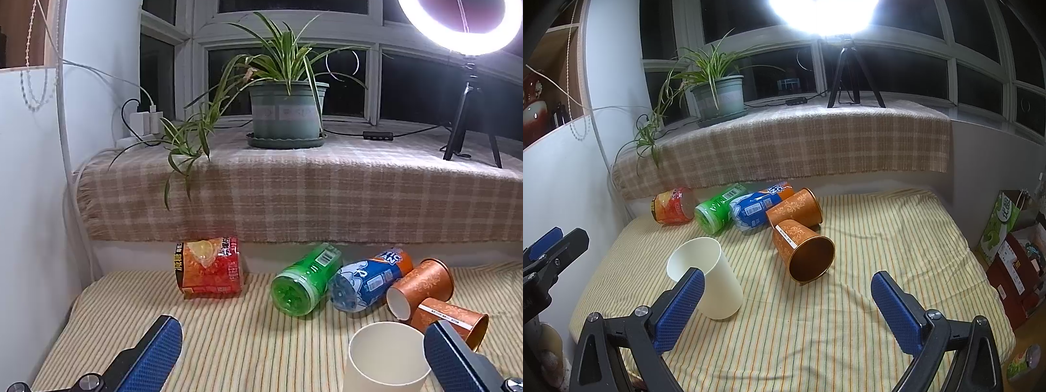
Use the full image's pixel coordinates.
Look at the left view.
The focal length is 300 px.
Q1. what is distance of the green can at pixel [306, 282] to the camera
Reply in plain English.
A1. The green can at pixel [306, 282] sits 0.382m from the camera.

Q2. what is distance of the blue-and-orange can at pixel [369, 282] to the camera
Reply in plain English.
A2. The blue-and-orange can at pixel [369, 282] sits 0.386m from the camera.

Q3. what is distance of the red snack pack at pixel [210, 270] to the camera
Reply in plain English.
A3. The red snack pack at pixel [210, 270] sits 0.408m from the camera.

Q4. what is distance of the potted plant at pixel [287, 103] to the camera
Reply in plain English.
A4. The potted plant at pixel [287, 103] sits 0.470m from the camera.

